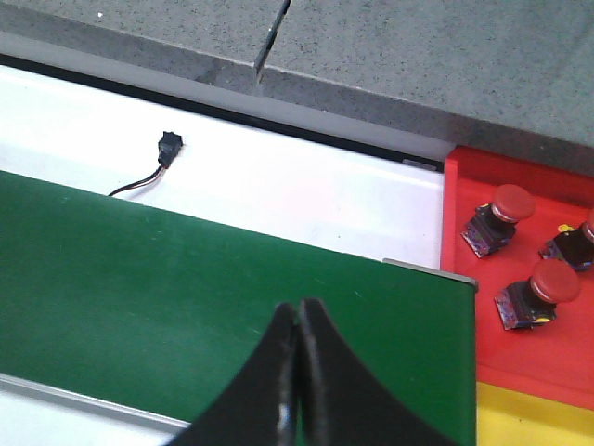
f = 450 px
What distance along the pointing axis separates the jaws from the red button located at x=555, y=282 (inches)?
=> 8.7
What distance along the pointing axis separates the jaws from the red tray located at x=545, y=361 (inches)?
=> 9.1
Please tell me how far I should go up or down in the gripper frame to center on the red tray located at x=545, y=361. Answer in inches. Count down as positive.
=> 7.6
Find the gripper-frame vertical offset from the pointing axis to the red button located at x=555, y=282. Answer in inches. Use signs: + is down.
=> 4.3
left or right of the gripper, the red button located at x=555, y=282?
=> right
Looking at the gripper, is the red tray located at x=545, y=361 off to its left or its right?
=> right
